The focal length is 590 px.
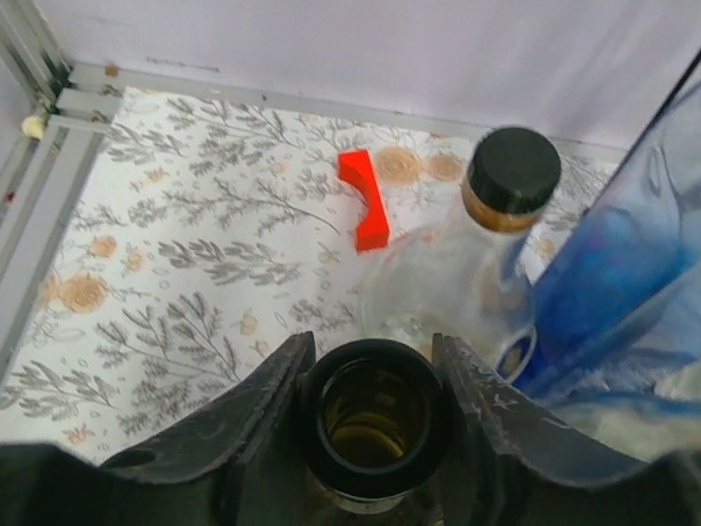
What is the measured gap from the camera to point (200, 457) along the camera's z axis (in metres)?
0.074

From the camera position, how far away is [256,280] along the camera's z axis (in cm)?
43.7

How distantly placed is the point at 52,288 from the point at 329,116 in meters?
0.255

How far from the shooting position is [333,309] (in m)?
0.428

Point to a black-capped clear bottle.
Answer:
[491,256]

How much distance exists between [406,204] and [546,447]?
15.73 inches

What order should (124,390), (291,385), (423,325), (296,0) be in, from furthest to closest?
(296,0), (124,390), (423,325), (291,385)

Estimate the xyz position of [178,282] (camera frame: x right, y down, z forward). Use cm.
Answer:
(-12.4, 1.4, 43.5)

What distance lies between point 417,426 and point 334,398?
17 millimetres

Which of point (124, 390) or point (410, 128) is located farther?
point (410, 128)

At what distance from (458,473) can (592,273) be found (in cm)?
16.2

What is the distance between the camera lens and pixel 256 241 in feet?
1.480

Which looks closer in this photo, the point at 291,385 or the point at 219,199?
the point at 291,385

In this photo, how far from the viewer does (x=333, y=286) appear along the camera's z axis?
436 millimetres

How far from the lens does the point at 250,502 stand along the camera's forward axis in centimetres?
6.9

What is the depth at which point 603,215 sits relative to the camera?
0.229 meters

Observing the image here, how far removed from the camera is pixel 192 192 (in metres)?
0.468

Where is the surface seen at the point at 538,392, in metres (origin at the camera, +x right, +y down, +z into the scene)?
(0.096, 0.066, 0.290)
